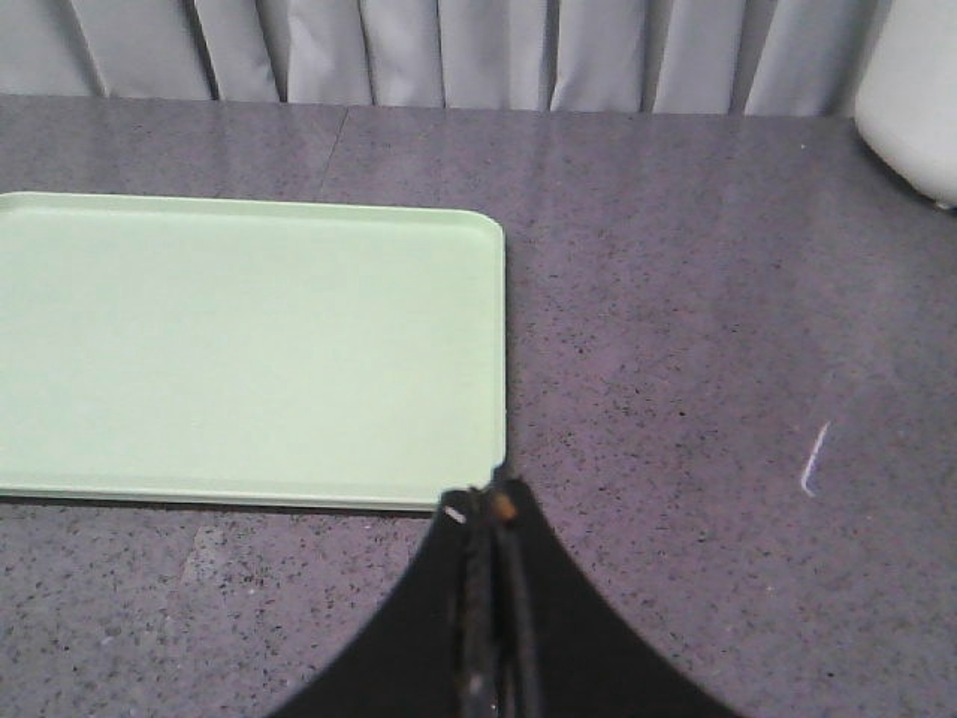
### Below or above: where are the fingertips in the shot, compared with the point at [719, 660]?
Above.

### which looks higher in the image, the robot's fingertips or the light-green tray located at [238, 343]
The light-green tray located at [238, 343].

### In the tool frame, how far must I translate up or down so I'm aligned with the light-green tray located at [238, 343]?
7.7 cm down.

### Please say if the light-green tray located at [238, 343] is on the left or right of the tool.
Left.

